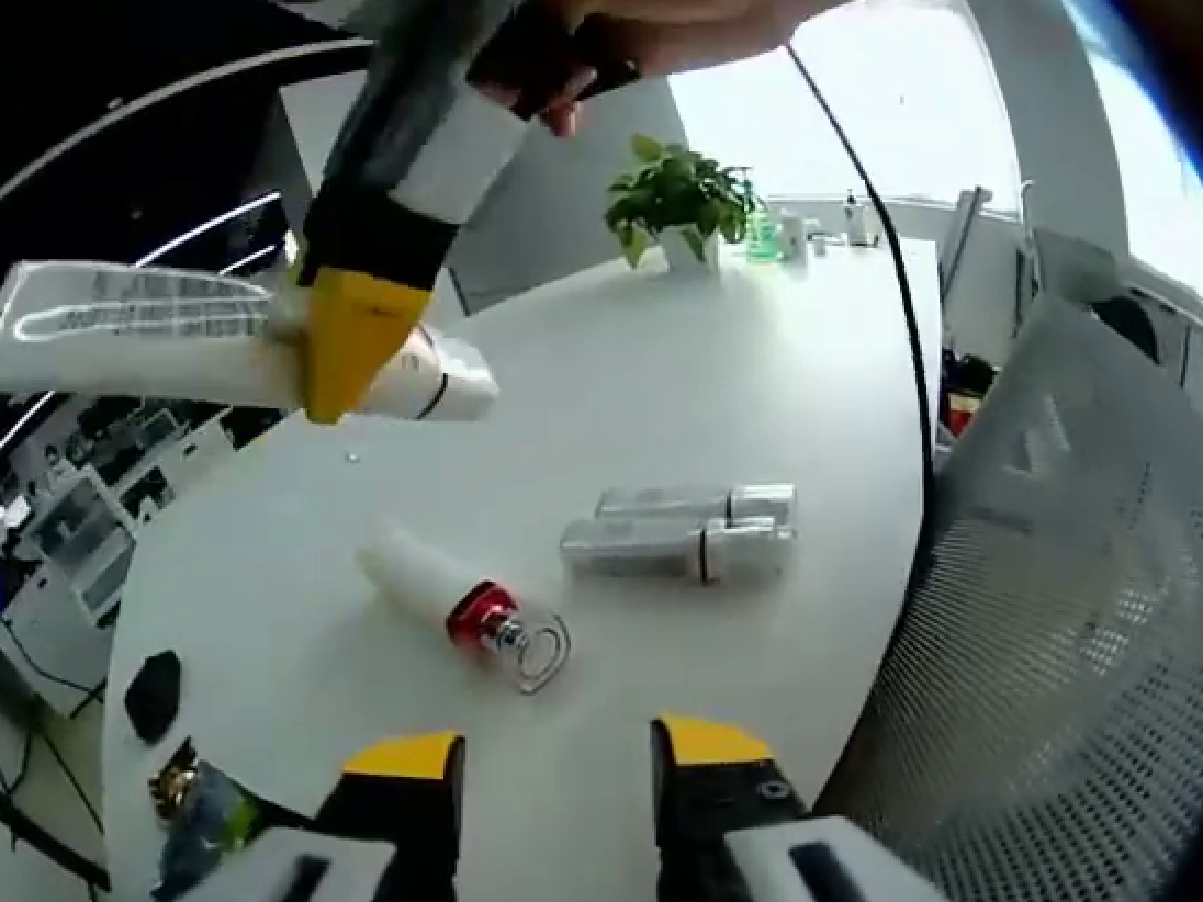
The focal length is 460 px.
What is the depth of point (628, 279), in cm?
109.6
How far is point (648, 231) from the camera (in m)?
0.980
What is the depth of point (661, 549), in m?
0.244
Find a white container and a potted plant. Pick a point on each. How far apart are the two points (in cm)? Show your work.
White container: pixel (653, 547), depth ≈ 24.5 cm
Potted plant: pixel (683, 200), depth ≈ 84.4 cm
Offset in the image plane ≈ 76.1 cm
Depth offset = 84.4 - 24.5 = 59.9 cm
Total distance = sqrt(offset in the image plane^2 + depth offset^2) = sqrt(76.1^2 + 59.9^2) = 96.8 cm
